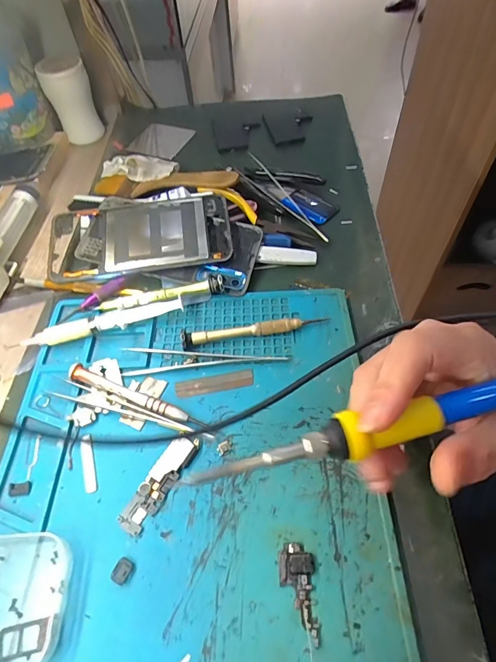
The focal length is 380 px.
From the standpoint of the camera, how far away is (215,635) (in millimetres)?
202

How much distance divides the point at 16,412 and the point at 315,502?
0.218m

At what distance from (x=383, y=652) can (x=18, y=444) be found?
25.0cm

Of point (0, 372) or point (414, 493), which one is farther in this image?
point (0, 372)

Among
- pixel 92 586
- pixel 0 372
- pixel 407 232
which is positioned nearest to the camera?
pixel 92 586

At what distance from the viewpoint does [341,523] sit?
0.226 meters

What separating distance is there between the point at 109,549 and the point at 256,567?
8.6 centimetres

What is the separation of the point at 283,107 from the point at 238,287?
0.314m

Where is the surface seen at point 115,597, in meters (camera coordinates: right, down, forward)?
(-0.073, 0.147, 0.213)

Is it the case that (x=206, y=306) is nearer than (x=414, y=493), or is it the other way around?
(x=414, y=493)

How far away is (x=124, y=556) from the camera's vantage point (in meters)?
0.223

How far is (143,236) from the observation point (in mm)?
342

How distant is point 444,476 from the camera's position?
0.519 feet

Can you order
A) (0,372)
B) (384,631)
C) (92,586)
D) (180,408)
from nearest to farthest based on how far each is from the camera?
(384,631) < (92,586) < (180,408) < (0,372)

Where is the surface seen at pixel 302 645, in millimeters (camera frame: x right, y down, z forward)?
(28, 160, 196)

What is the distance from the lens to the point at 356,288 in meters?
0.325

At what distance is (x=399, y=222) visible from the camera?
4.256 feet

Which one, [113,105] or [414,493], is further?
[113,105]

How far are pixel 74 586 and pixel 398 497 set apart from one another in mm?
195

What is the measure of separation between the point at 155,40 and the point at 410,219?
89.6 cm

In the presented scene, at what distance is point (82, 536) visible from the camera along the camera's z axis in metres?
0.229

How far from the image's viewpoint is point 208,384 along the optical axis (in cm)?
28.3

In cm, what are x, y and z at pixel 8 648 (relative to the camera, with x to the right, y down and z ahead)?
(-12.4, 16.4, 19.8)
